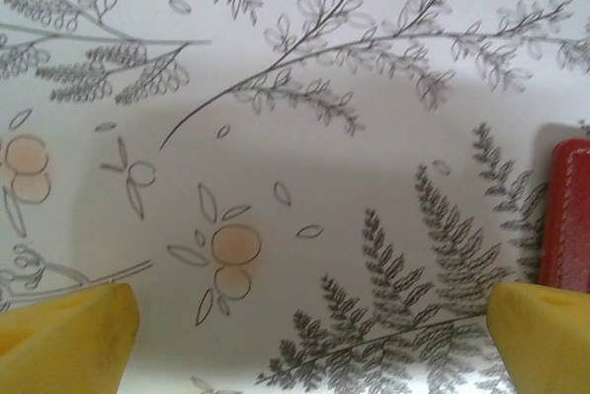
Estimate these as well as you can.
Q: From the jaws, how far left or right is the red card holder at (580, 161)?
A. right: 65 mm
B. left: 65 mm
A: A. right: 65 mm
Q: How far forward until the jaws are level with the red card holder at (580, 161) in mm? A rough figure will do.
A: 18 mm
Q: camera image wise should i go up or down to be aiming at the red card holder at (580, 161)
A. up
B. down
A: A. up
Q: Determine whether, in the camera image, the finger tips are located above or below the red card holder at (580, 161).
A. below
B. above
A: A. below
